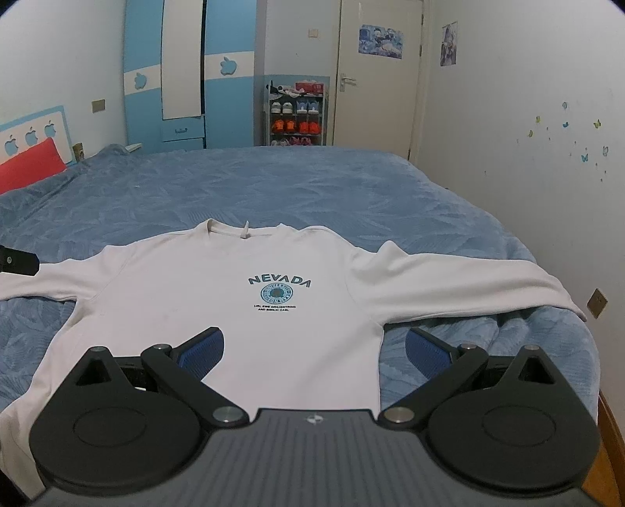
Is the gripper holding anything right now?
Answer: No, its jaws are open and it isn't holding anything.
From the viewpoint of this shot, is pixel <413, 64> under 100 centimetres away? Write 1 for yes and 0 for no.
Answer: 0
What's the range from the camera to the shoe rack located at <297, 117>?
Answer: I'd estimate 237 centimetres.
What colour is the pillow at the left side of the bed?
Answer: The pillow is red.
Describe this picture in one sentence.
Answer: A long-sleeved top lies spread out on a bed in a bedroom, with a wardrobe, a shoe rack and a door in the background and a gripper in the foreground.
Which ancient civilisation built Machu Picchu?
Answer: The Inca
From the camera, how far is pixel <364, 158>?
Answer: I'd say 105 centimetres.
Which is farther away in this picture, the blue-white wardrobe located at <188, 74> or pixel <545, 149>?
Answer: I'd go with the blue-white wardrobe located at <188, 74>.
